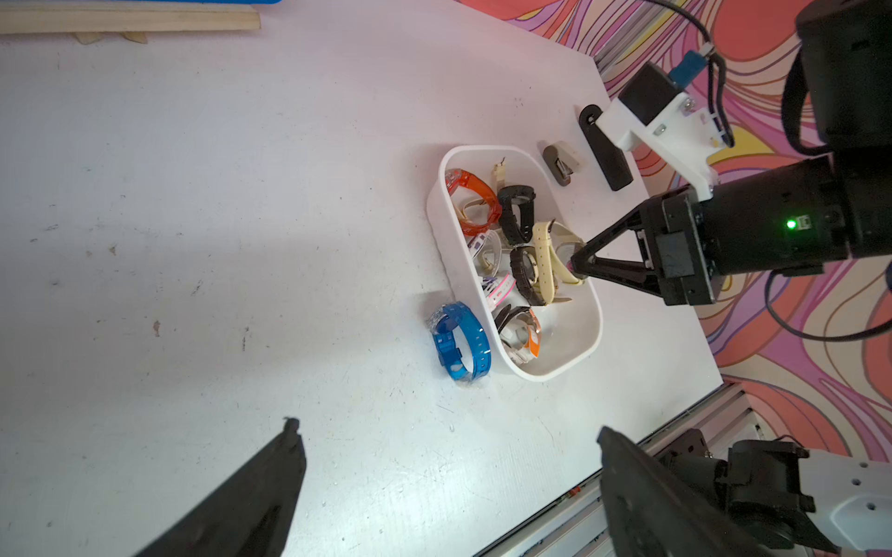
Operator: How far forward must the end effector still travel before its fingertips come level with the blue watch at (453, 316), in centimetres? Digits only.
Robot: 18.3
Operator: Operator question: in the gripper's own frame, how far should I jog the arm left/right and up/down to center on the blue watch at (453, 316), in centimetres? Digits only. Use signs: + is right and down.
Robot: (0.7, 7.8)
